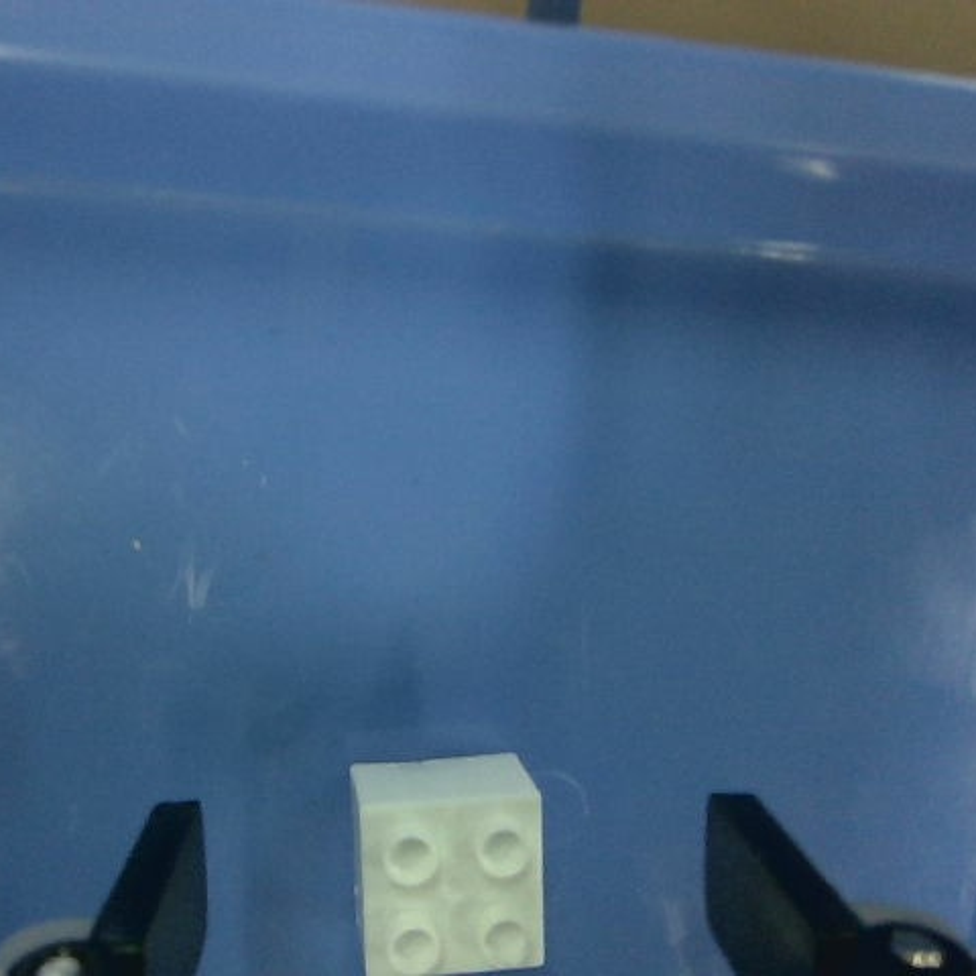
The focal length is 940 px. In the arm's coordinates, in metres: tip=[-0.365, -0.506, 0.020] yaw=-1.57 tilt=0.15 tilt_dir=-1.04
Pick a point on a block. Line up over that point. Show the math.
Block: pixel (448, 828)
Where the gripper would land: (446, 824)
Offset right in the picture: about 0.001 m
Offset up in the picture: about 0.000 m
Picture right, in the arm's axes = (cos(yaw), sin(yaw)) = (cos(-1.57), sin(-1.57)) = (0.001, -1.000)
Picture up, in the arm's axes = (-sin(yaw), cos(yaw)) = (1.000, 0.001)
Move = offset right * picture right + offset up * picture up = 0.001 * (0.001, -1.000) + 0.000 * (1.000, 0.001) = (0.000, -0.001) m
Goal = tip + move = (-0.365, -0.506) + (0.000, -0.001) = (-0.365, -0.507) m
Distance to move = sqrt(0.000^2 + (-0.001)^2) = 0.001 m
Lined up to begin with (within 0.02 m)? 0.001 < 0.02, so yes
